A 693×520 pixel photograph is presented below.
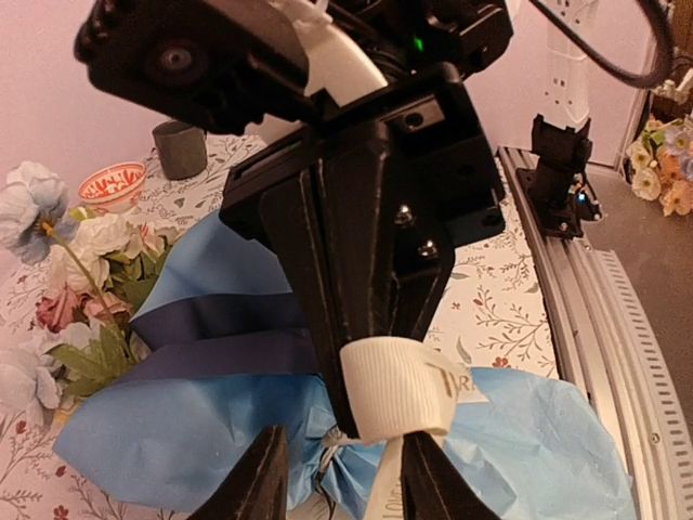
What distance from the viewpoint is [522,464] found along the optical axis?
0.171 meters

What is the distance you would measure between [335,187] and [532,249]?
0.413 metres

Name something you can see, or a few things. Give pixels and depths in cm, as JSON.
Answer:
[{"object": "artificial flowers", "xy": [97, 238], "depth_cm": 23.6}]

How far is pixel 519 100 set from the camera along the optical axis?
635 mm

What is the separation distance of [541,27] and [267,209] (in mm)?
707

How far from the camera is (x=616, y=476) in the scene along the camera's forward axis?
152 millimetres

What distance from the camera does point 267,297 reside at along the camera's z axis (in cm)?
21.5

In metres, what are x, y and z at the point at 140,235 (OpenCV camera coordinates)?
(-0.168, -0.016, 0.275)

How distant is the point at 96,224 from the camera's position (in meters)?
0.240

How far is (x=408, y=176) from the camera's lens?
0.114 metres

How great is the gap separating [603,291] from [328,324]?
16.36 inches

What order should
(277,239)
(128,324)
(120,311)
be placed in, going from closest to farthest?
(277,239) → (128,324) → (120,311)

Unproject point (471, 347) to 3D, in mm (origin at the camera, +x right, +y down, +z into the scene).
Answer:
(118, 85, 320)

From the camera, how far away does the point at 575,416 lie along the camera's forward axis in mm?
197

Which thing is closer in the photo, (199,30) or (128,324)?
(199,30)

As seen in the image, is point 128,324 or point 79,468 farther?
point 128,324

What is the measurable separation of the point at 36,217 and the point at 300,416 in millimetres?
192

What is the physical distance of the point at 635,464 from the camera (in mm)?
207
